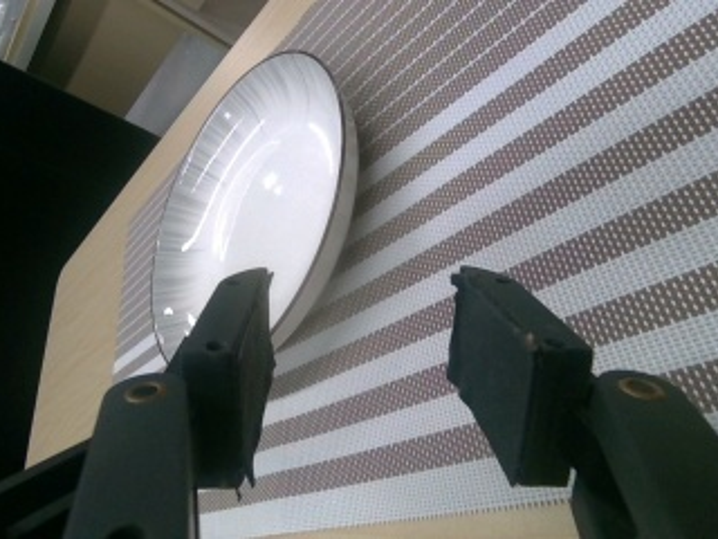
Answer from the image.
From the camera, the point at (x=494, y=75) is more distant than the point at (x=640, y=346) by 2.3 inches.
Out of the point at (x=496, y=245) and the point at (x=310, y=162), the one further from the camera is the point at (x=310, y=162).
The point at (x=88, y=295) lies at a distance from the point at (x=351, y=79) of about 16.2 inches.
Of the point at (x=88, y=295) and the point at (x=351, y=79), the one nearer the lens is the point at (x=351, y=79).
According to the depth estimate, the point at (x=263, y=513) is 9.1 inches from the camera.
